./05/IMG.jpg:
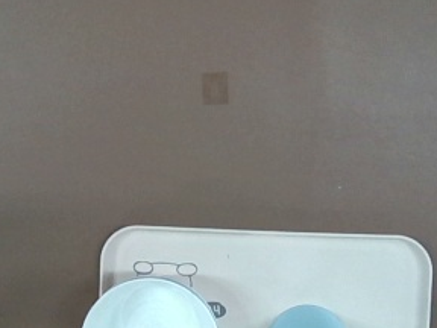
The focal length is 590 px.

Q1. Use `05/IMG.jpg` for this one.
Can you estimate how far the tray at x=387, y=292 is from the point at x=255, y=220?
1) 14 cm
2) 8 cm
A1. 1

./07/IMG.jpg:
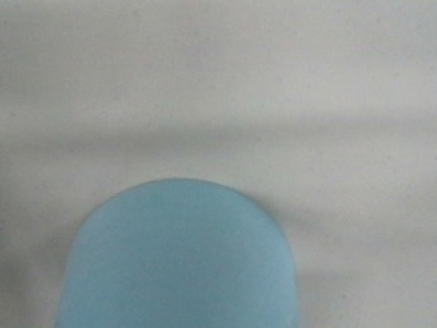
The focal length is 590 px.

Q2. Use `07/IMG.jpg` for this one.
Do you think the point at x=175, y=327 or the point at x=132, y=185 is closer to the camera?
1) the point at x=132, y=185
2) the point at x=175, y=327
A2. 2

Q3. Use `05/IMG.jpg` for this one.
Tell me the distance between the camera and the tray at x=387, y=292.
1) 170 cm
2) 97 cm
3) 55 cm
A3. 3

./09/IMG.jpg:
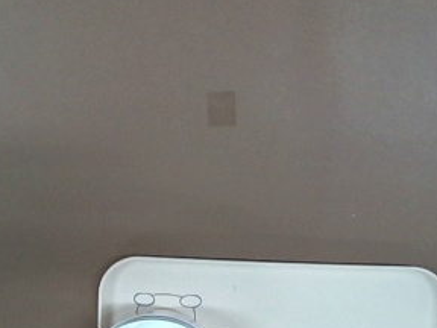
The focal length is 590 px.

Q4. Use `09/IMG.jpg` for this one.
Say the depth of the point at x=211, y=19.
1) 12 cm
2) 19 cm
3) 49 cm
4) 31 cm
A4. 3

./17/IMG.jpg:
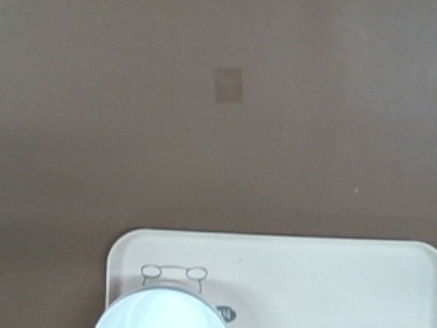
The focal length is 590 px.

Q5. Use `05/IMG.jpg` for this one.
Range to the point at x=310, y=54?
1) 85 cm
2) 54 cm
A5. 2

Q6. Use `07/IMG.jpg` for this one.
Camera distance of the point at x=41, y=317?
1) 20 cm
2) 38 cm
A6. 1

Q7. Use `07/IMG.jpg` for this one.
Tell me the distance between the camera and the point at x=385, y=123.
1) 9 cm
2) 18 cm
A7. 2

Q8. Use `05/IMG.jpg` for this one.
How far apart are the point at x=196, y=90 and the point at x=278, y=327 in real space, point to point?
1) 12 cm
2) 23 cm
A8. 2

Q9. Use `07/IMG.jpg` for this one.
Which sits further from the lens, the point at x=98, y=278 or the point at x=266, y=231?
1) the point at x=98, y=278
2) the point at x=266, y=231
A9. 2

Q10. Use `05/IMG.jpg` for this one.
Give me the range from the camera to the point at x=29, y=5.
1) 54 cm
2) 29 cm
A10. 1

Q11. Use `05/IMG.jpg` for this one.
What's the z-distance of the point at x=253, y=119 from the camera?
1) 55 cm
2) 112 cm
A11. 1

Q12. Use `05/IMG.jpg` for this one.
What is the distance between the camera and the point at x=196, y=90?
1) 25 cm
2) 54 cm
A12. 2

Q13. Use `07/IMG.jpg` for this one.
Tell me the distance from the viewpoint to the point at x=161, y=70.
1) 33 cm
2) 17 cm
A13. 2

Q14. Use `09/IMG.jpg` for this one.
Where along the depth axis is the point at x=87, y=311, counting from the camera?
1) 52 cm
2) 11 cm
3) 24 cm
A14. 1

